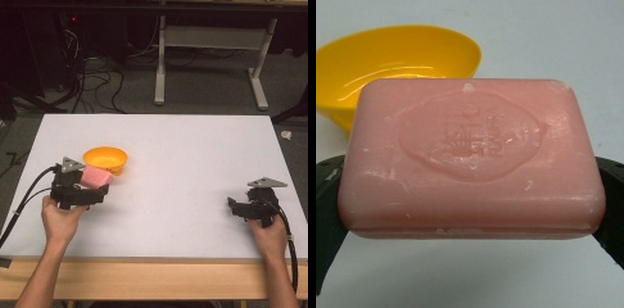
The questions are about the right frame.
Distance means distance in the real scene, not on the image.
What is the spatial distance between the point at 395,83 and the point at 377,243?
0.398 ft

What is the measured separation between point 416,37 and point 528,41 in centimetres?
14.7

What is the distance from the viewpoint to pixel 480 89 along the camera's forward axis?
0.293ft

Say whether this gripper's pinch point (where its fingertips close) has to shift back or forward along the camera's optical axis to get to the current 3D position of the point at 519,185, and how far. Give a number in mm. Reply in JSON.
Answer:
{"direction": "back", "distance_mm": 38}

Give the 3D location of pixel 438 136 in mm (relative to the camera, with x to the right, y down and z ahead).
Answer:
(-9, -5, 80)

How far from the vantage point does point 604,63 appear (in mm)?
307

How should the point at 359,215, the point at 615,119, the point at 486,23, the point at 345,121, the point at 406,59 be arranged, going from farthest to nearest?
the point at 486,23, the point at 615,119, the point at 406,59, the point at 345,121, the point at 359,215

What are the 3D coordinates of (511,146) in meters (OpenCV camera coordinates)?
(0.011, -0.002, 0.080)

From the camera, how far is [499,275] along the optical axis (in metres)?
0.18

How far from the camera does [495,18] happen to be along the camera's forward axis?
1.056ft

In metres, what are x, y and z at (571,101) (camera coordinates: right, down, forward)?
(0.032, -0.016, 0.091)

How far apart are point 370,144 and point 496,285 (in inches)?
5.28

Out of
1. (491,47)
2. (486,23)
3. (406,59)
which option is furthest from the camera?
(486,23)

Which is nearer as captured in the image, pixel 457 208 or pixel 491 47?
pixel 457 208

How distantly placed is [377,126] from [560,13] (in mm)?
341

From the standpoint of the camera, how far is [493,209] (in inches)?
2.88

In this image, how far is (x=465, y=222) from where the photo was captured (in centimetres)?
7.3

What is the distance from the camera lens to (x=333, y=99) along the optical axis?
0.19 m

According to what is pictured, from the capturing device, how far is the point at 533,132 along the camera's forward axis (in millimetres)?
84

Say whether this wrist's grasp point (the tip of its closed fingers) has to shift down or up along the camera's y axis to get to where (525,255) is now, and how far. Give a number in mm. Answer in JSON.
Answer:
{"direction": "down", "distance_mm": 59}

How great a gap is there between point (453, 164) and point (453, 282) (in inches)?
4.71

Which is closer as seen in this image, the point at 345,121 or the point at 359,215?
the point at 359,215

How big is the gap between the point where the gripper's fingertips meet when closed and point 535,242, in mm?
104

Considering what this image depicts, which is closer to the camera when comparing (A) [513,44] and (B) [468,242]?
(B) [468,242]

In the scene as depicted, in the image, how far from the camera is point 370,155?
7.6 centimetres

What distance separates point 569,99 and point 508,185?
3.7 centimetres

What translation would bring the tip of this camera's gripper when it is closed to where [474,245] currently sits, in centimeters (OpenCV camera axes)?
(0.5, 5.2, 6.9)
